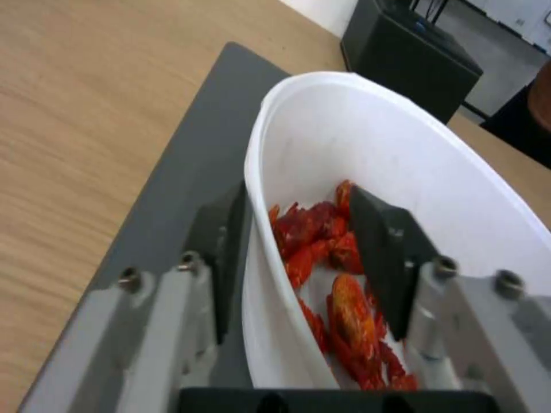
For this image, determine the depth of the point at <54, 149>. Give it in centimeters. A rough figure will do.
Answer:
20 centimeters.
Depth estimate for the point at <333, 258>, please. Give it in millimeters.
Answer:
206 millimeters.
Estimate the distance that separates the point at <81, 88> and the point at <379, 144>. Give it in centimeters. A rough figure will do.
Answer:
26 centimeters.
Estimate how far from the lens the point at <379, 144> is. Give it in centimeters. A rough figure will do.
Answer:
24 centimeters.
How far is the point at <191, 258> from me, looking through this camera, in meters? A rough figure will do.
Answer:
0.09 meters.
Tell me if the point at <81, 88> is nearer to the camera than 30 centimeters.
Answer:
Yes.
